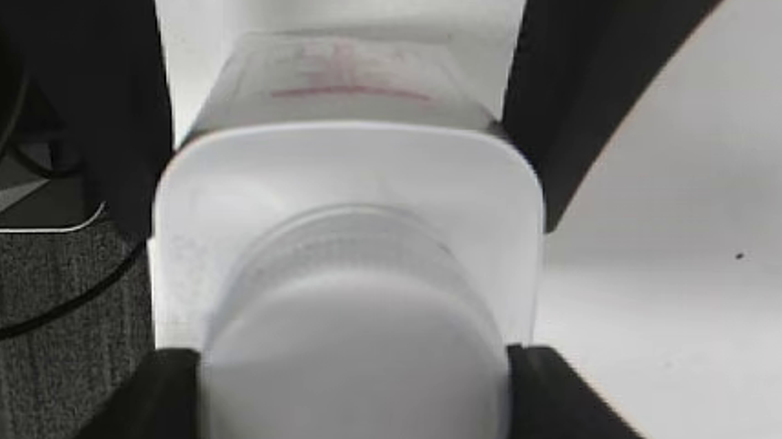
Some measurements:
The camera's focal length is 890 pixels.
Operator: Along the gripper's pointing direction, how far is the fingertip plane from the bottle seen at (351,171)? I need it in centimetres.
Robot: 1.8 cm
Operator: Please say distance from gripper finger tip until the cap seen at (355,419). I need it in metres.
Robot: 0.011 m
